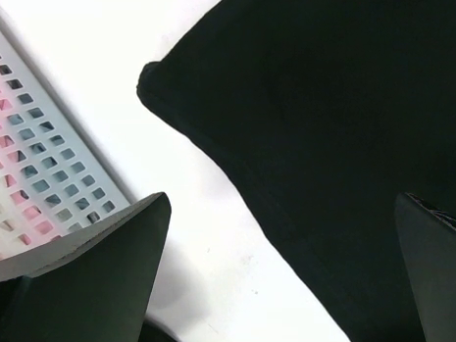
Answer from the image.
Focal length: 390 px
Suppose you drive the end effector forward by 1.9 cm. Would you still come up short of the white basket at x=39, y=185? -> yep
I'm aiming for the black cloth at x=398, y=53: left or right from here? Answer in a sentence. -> To grasp the black cloth at x=398, y=53, the jaws have to slide right.
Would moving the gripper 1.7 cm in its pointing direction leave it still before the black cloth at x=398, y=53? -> yep
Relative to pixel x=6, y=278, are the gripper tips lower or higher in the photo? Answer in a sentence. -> In the photo, the gripper tips appear higher than pixel x=6, y=278.
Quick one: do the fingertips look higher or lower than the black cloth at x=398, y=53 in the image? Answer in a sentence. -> The fingertips are lower in the image.
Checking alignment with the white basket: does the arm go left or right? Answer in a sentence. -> The white basket lies to the gripper's left.
